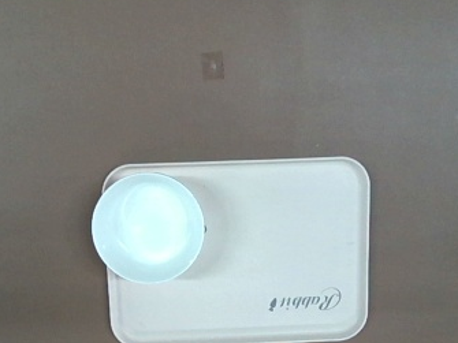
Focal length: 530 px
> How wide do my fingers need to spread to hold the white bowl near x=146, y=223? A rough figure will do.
Roughly 12 centimetres
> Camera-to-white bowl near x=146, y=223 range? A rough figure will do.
Roughly 60 centimetres
